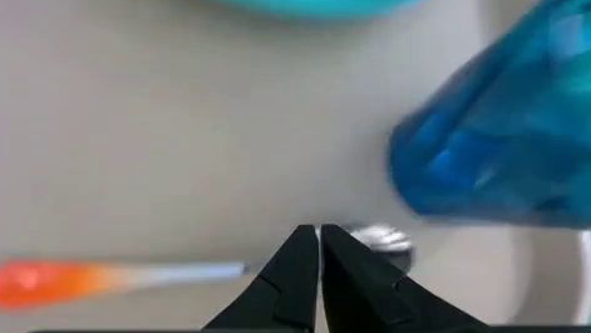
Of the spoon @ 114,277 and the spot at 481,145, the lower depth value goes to the spot at 481,145.
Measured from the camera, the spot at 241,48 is 20.3 cm away.
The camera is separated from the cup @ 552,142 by 11.1 cm.
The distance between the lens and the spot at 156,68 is 18.8 cm.
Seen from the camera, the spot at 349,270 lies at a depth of 7.8 cm.
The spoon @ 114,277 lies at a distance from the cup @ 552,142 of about 15.9 cm.
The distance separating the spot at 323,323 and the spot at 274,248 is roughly 4.1 cm.
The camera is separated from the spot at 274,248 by 18.5 cm.
